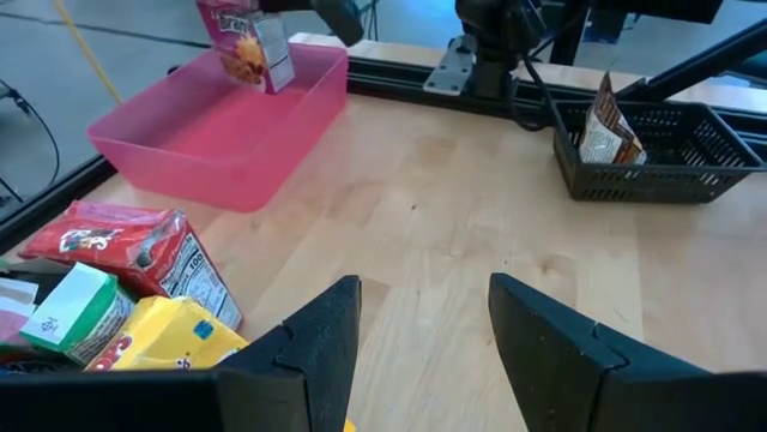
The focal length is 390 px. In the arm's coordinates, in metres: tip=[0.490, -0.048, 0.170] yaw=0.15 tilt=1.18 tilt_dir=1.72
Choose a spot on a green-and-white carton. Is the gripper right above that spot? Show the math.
Green-and-white carton: at (78, 318)
Spot straight below the gripper: below the picture
Offset right in the picture: about -0.139 m
Offset up in the picture: about 0.022 m
Picture right, in the arm's axes = (cos(yaw), sin(yaw)) = (cos(0.15), sin(0.15)) = (0.989, 0.149)
Picture up, in the arm's axes = (-sin(yaw), cos(yaw)) = (-0.149, 0.989)
Move = offset right * picture right + offset up * picture up = -0.139 * (0.989, 0.149) + 0.022 * (-0.149, 0.989) = (-0.141, 0.001) m
Goal = tip + move = (0.490, -0.048) + (-0.141, 0.001) = (0.349, -0.047) m
Length of the move = sqrt((-0.141)^2 + 0.001^2) = 0.141 m
Lined up (within 0.02 m)? 0.141 >= 0.02, so no
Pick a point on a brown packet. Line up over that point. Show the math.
Brown packet: at (608, 145)
Spot straight below the gripper: below the picture
Offset right in the picture: about 0.190 m
Offset up in the picture: about 0.233 m
Picture right, in the arm's axes = (cos(yaw), sin(yaw)) = (cos(0.15), sin(0.15)) = (0.989, 0.149)
Picture up, in the arm's axes = (-sin(yaw), cos(yaw)) = (-0.149, 0.989)
Move = offset right * picture right + offset up * picture up = 0.190 * (0.989, 0.149) + 0.233 * (-0.149, 0.989) = (0.153, 0.259) m
Goal = tip + move = (0.490, -0.048) + (0.153, 0.259) = (0.643, 0.211) m
Length of the move = sqrt(0.153^2 + 0.259^2) = 0.301 m
Lined up before moving (within 0.02 m)? 0.301 >= 0.02, so no
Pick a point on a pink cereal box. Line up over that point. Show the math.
Pink cereal box: at (246, 30)
Spot straight below the gripper: below the picture
Offset right in the picture: about -0.170 m
Offset up in the picture: about 0.399 m
Picture right, in the arm's axes = (cos(yaw), sin(yaw)) = (cos(0.15), sin(0.15)) = (0.989, 0.149)
Picture up, in the arm's axes = (-sin(yaw), cos(yaw)) = (-0.149, 0.989)
Move = offset right * picture right + offset up * picture up = -0.170 * (0.989, 0.149) + 0.399 * (-0.149, 0.989) = (-0.228, 0.369) m
Goal = tip + move = (0.490, -0.048) + (-0.228, 0.369) = (0.262, 0.321) m
Length of the move = sqrt((-0.228)^2 + 0.369^2) = 0.434 m
Lined up before moving (within 0.02 m)? 0.434 >= 0.02, so no
